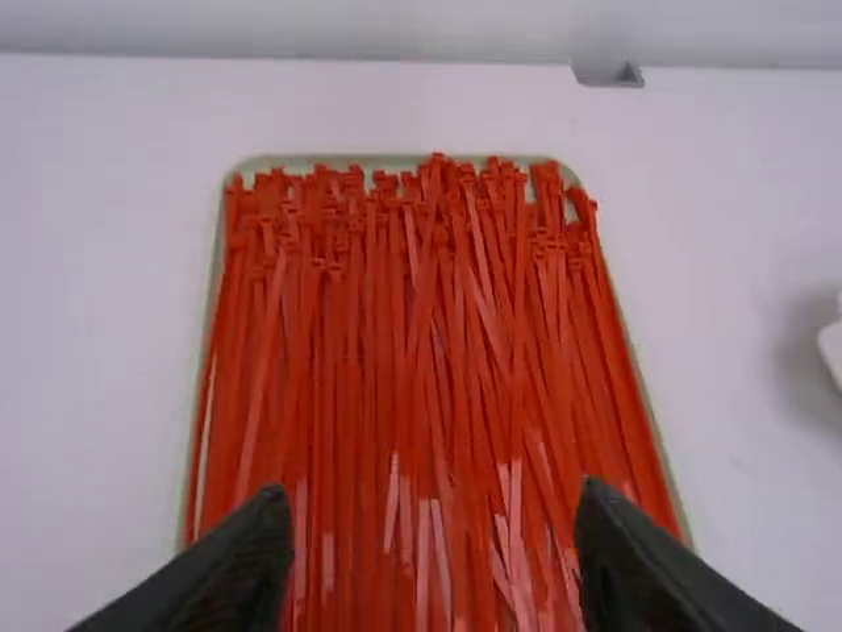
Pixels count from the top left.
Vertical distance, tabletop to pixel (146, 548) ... 0 mm
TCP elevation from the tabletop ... 188 mm
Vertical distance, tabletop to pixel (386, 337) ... 16 mm
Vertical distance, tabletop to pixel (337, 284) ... 18 mm
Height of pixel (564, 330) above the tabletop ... 16 mm
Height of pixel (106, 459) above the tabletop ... 0 mm
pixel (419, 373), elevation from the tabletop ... 17 mm
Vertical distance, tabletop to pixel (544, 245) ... 17 mm
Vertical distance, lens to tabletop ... 287 mm
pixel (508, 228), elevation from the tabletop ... 17 mm
